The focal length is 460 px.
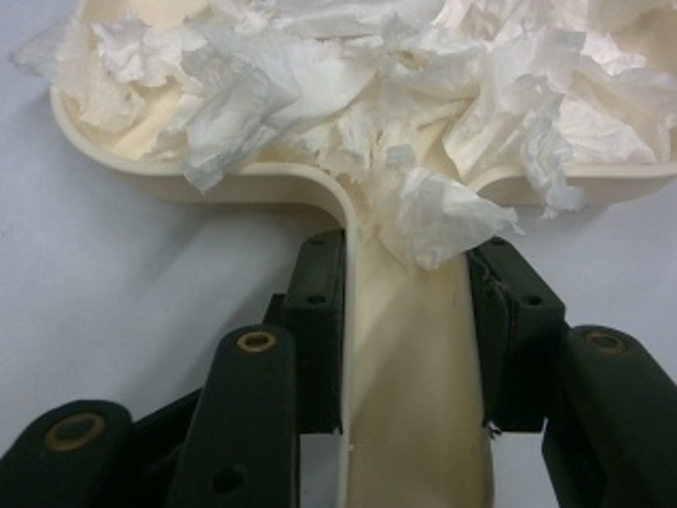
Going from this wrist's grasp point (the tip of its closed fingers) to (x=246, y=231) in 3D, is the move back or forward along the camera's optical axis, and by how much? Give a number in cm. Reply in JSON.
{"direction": "forward", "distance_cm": 2.0}

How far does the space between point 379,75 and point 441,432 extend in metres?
0.073

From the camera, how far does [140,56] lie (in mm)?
117

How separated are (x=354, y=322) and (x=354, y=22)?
0.068 metres

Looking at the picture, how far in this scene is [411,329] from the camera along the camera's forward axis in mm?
85

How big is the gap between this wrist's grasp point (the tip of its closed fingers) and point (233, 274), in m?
0.047

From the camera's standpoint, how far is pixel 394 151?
9.6 centimetres

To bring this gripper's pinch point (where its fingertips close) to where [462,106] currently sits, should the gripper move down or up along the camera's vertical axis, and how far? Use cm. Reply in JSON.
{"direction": "up", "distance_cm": 4.1}

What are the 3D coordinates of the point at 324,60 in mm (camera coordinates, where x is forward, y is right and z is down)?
(98, -3, -41)

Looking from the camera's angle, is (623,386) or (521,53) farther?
(521,53)

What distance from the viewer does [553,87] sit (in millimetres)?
105

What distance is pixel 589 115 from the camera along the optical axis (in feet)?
0.352

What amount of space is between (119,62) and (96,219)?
0.148 ft

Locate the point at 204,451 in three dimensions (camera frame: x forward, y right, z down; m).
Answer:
(0.050, -0.015, 0.021)

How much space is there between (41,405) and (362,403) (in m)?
0.092

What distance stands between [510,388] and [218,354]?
0.147 feet

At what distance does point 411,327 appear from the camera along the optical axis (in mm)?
85

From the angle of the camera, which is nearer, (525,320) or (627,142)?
(525,320)

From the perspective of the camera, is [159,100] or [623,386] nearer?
[623,386]

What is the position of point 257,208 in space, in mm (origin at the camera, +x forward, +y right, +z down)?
(132, -23, -13)

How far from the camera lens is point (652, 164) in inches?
3.62

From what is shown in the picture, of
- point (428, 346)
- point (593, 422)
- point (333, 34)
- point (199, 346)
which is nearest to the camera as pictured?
point (593, 422)

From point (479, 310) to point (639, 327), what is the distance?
3.03 inches

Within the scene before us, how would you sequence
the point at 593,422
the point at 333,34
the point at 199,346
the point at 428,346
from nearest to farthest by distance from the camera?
the point at 593,422 → the point at 428,346 → the point at 333,34 → the point at 199,346

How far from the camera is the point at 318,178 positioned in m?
0.091

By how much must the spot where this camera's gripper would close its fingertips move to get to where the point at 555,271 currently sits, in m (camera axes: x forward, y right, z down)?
(0.018, 0.048, -0.002)

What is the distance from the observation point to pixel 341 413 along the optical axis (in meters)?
0.074
